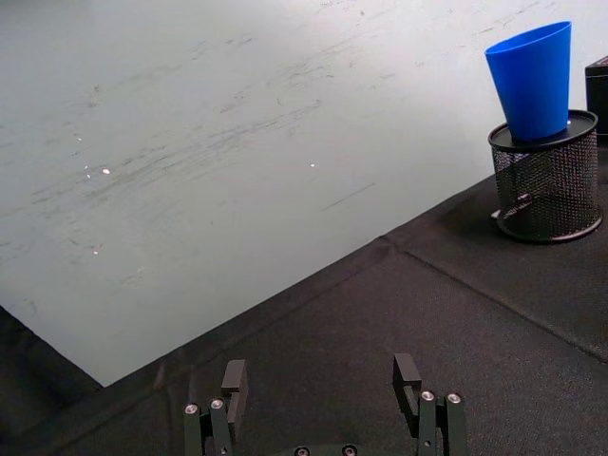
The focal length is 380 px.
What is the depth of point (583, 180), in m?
0.32
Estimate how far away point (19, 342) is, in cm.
56.3
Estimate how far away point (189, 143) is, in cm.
61.7
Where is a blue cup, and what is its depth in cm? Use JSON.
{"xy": [528, 64], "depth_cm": 29.1}
